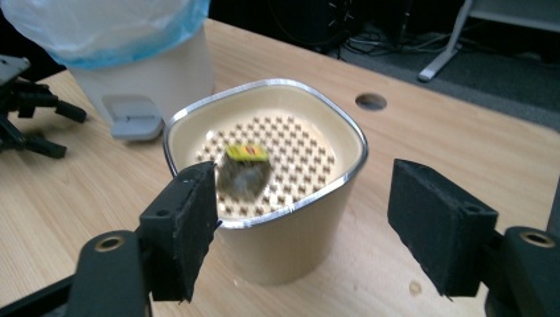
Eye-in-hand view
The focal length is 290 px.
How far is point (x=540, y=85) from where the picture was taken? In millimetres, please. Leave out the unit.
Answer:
1557
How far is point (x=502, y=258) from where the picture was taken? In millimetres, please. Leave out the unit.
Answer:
62
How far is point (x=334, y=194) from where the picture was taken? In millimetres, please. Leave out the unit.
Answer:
193
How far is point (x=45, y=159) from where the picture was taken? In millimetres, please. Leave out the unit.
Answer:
407
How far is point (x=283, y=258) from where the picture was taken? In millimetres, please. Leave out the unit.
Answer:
235
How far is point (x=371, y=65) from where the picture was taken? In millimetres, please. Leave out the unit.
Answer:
1788
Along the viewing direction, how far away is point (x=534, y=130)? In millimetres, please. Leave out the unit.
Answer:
400
